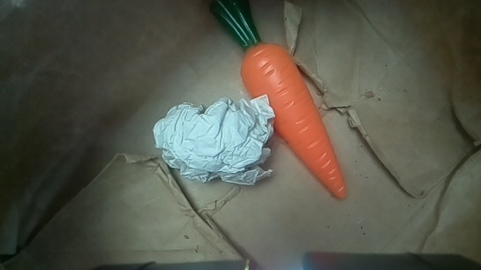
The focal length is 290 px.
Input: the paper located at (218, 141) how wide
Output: Something like 0.033 m.
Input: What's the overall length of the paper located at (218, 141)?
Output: close to 0.050 m
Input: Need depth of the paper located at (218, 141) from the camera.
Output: It's roughly 0.125 m from the lens.
